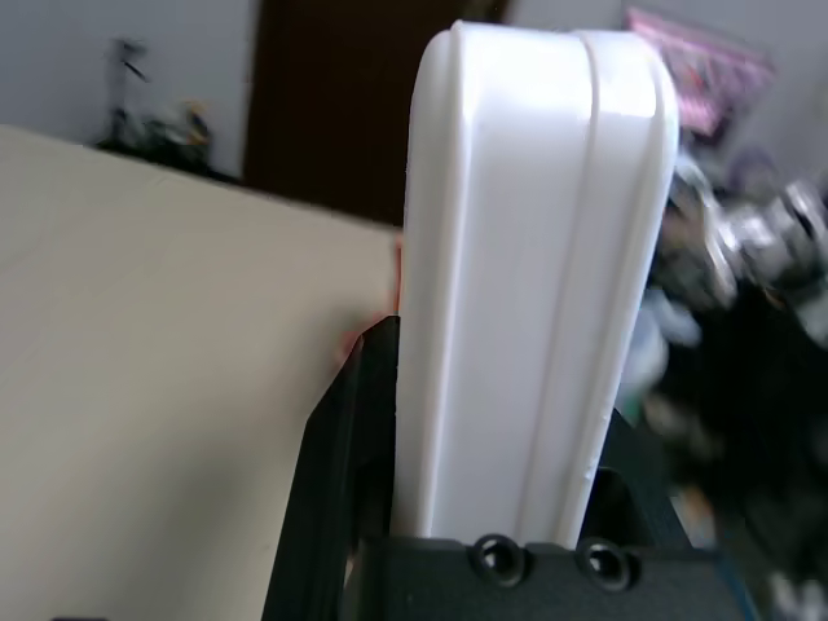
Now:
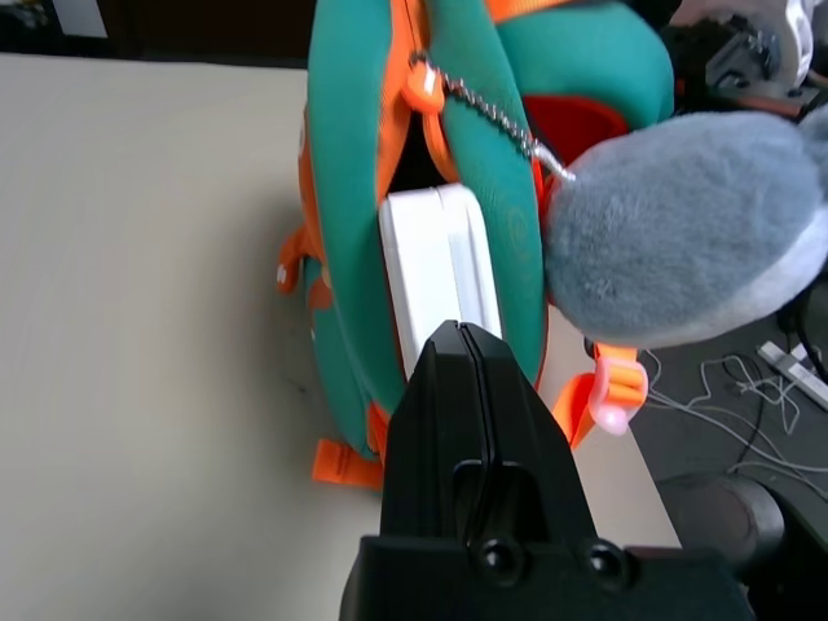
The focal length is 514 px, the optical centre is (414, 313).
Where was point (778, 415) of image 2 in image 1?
out of view
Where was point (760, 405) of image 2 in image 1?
out of view
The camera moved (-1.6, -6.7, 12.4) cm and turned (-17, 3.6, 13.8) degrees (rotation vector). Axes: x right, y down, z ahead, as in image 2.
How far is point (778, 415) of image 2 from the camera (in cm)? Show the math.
Same point in image 1: out of view, so can't triangulate
Depth ≈ 136.6 cm
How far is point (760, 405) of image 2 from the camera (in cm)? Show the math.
Same point in image 1: out of view, so can't triangulate
Depth ≈ 138.2 cm
